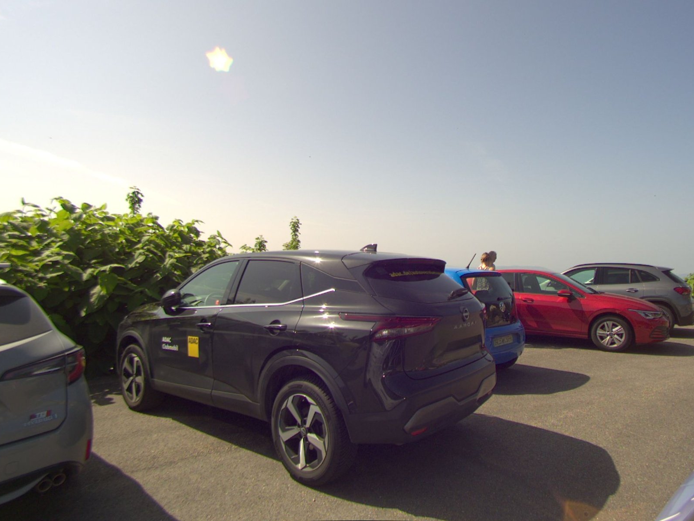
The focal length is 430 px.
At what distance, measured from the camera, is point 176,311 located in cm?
427

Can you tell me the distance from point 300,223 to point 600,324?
9874 millimetres

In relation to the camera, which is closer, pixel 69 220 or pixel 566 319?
pixel 69 220

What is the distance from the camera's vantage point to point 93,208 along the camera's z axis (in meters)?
7.21

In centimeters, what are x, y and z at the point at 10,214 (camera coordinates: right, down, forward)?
(-534, -70, 705)

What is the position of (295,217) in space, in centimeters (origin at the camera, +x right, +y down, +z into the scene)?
(-176, -141, 1484)

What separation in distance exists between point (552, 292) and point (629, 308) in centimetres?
213

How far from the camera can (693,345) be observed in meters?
7.69

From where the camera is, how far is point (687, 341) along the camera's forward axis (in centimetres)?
829

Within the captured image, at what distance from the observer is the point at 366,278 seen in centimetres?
295

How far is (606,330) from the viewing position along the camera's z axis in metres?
7.51

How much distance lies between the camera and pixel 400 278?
3176 millimetres

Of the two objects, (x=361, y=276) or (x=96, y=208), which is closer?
(x=361, y=276)

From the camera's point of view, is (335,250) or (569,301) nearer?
(335,250)

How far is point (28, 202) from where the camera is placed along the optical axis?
23.4 feet

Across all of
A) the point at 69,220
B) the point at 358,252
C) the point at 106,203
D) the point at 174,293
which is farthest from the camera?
the point at 106,203

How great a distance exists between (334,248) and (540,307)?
5870 mm

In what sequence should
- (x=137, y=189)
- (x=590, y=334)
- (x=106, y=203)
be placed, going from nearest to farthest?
(x=106, y=203), (x=590, y=334), (x=137, y=189)

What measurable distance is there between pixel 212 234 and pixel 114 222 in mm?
1590

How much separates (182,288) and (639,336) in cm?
719

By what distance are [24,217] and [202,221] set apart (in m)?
2.70

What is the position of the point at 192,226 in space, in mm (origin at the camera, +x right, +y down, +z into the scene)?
(-2935, -624, 8324)

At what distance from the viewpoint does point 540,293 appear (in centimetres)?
822
